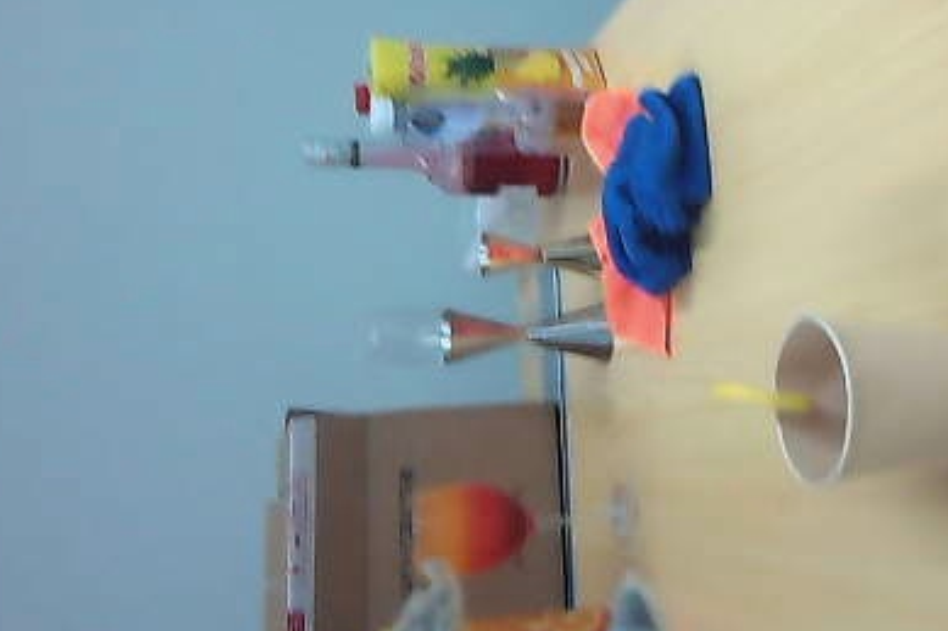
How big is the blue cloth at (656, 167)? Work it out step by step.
Real size: about 16.3 cm
Edge pixels: (656, 91), (656, 293)
Apparent size = 293 - 91 = 202 px
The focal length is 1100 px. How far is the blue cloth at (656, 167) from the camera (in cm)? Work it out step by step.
Distance from the camera = focal length * real size / apparent size = 1100 * 16.3 / 202 = 88.8 cm
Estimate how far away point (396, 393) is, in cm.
205.4
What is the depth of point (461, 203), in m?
2.200
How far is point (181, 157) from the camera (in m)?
2.011
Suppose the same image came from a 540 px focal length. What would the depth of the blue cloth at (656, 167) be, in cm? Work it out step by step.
Distance from the camera = focal length * real size / apparent size = 540 * 16.3 / 202 = 43.6 cm
